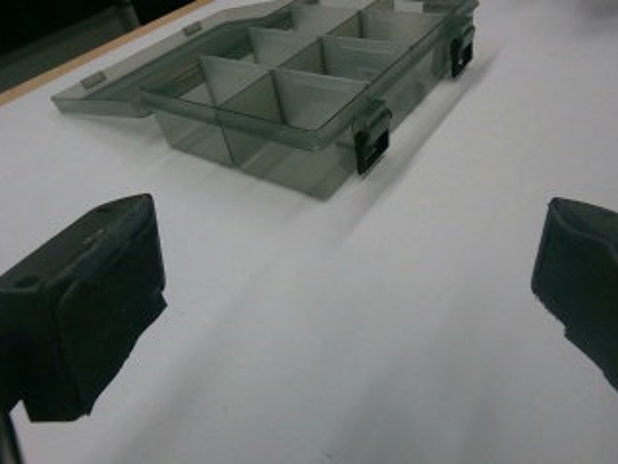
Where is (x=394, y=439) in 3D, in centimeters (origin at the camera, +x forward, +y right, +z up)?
(12.7, 2.6, -6.4)

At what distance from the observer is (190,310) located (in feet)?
0.58

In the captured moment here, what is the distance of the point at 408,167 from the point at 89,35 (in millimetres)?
1793

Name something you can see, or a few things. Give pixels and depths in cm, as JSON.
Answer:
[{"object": "open organizer box", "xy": [296, 107], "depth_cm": 24.2}]

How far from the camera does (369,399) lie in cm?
13.8

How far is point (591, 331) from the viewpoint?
7.7 centimetres

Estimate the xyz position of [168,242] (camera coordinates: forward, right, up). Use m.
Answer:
(0.211, -0.070, -0.005)

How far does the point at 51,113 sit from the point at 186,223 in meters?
0.22

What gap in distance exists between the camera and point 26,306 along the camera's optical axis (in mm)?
64

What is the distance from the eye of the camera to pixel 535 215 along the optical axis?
0.18m

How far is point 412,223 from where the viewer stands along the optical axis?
193 mm

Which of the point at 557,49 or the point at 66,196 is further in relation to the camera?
the point at 557,49

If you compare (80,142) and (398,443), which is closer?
(398,443)

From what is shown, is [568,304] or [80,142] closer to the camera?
[568,304]

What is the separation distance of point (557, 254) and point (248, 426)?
0.351 ft

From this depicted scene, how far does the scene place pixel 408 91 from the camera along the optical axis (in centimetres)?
24.7

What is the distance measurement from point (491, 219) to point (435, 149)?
0.200ft

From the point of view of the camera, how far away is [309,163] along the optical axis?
204 mm
